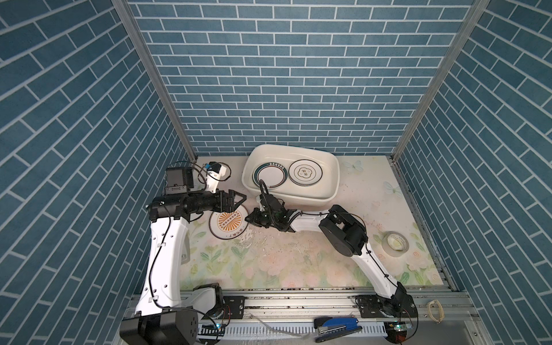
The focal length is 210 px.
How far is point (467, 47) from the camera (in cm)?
78.9
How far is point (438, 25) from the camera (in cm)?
77.4
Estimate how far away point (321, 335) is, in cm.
69.1
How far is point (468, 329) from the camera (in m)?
0.722
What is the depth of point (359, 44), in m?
0.815
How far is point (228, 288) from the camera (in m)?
0.814
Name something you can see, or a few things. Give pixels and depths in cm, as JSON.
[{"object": "blue black stapler", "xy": [329, 328], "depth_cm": 69.2}, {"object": "translucent cable on rail", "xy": [304, 336], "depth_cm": 69.7}, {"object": "rubber band loop", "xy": [432, 301], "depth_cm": 74.5}]
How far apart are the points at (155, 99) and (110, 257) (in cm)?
64.8
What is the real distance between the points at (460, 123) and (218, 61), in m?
0.978
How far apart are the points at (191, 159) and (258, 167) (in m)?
0.426
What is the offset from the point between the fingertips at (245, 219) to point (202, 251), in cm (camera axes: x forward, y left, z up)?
-7.3, 16.4, -11.6
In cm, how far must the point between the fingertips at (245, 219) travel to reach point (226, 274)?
23.3
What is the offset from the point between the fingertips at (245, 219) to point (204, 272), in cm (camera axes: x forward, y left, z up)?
-12.3, 13.5, -18.2
